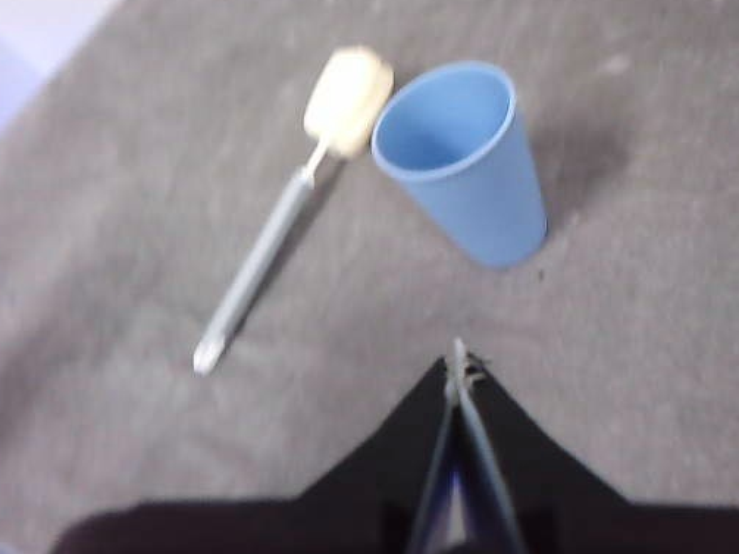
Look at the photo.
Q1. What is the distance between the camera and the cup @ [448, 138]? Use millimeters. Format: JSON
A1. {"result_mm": 397}

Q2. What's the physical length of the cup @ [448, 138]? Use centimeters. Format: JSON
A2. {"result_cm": 11.8}

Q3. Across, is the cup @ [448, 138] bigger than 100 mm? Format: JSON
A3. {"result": false}

